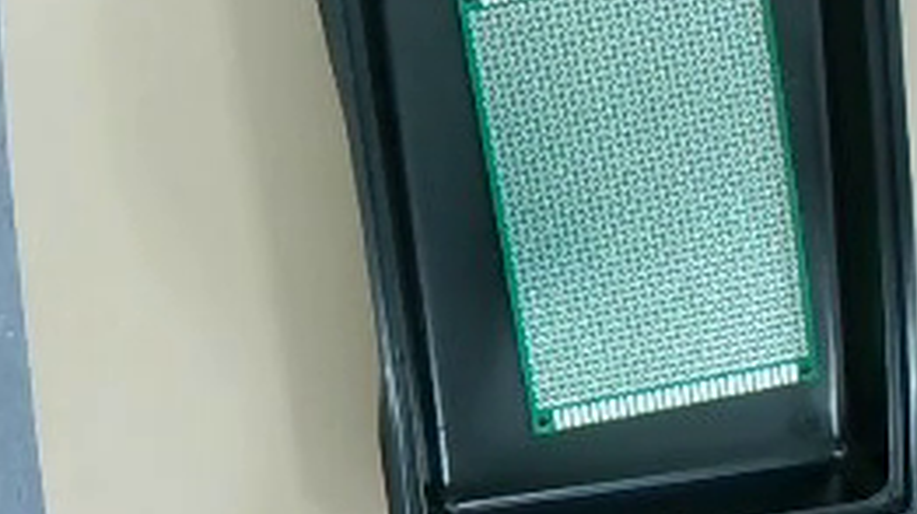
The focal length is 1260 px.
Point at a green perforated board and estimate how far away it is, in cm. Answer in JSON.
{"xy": [621, 75], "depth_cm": 31.8}
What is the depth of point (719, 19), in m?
0.32
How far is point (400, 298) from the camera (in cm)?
30.5
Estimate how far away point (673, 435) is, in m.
0.34
